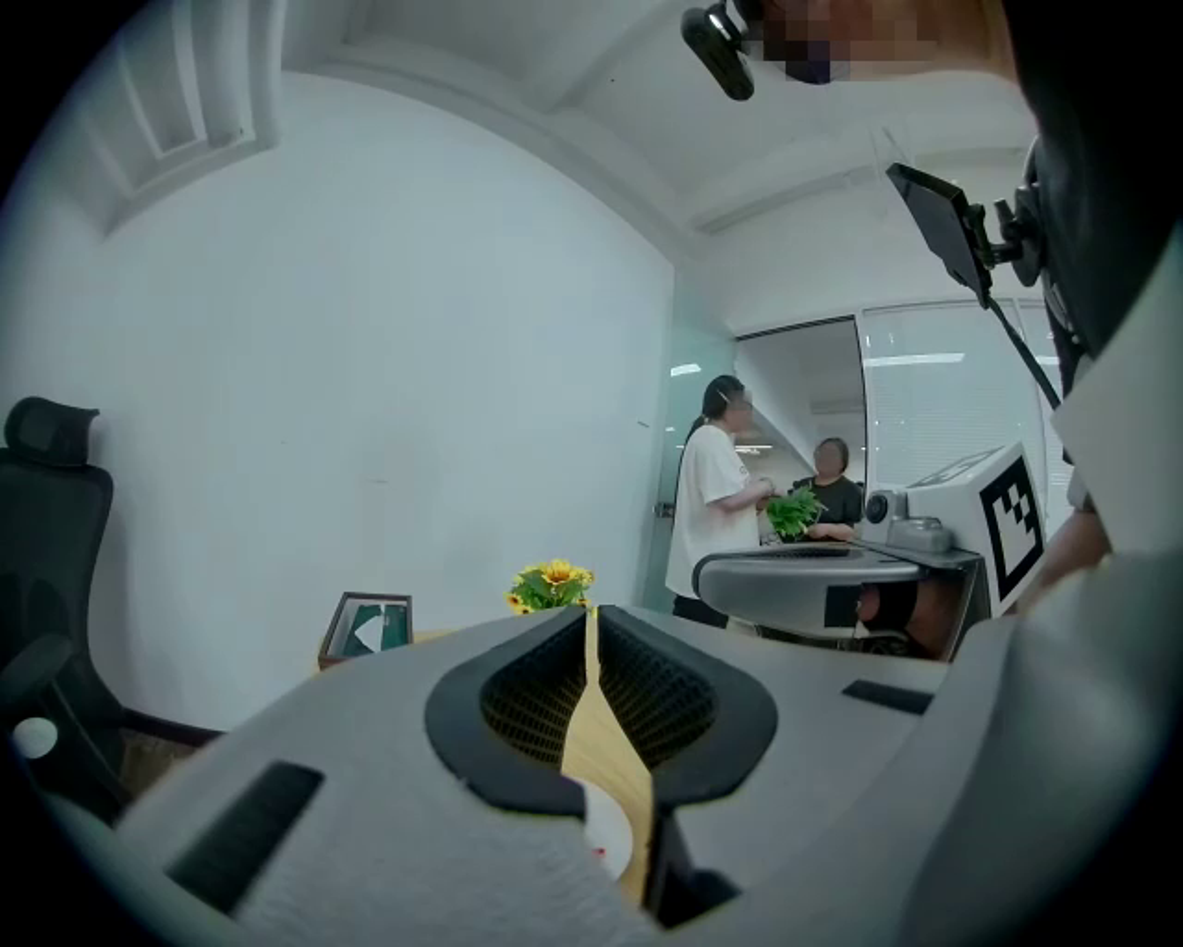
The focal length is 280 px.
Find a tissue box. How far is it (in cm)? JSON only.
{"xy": [368, 624], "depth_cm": 32.8}
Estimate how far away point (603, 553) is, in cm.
121.6
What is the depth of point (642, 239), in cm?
130.1
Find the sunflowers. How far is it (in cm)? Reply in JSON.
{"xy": [551, 585], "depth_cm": 54.8}
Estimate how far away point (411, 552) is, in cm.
72.6
